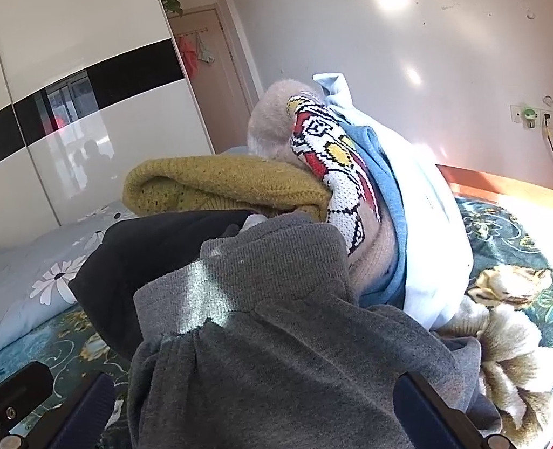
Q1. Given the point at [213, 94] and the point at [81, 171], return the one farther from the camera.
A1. point at [213, 94]

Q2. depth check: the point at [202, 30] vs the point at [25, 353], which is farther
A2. point at [202, 30]

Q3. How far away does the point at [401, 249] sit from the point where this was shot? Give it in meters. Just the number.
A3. 0.23

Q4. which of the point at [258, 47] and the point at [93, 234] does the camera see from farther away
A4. point at [258, 47]

